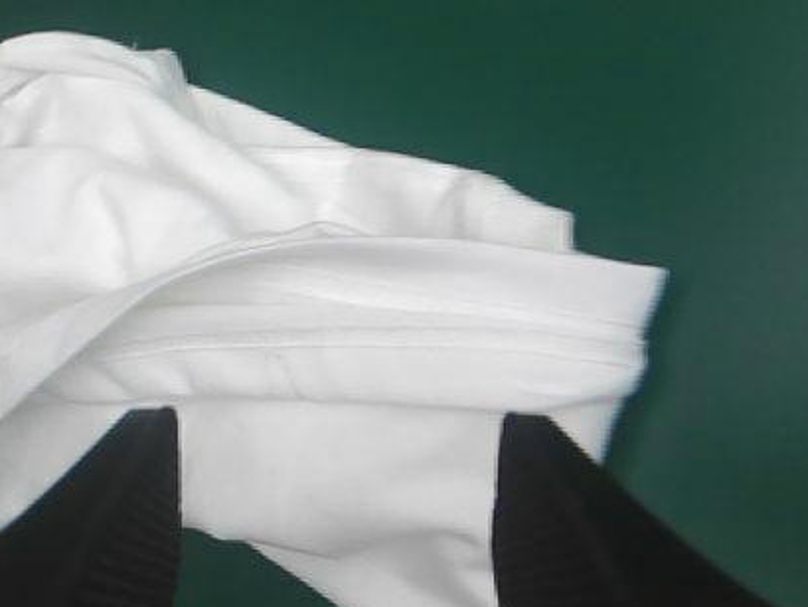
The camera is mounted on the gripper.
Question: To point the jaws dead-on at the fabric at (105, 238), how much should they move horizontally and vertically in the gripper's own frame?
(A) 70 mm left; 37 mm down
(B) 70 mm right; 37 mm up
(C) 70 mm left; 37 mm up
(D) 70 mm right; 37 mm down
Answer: (A)

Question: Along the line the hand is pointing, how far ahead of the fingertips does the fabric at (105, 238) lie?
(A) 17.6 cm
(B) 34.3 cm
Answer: (A)

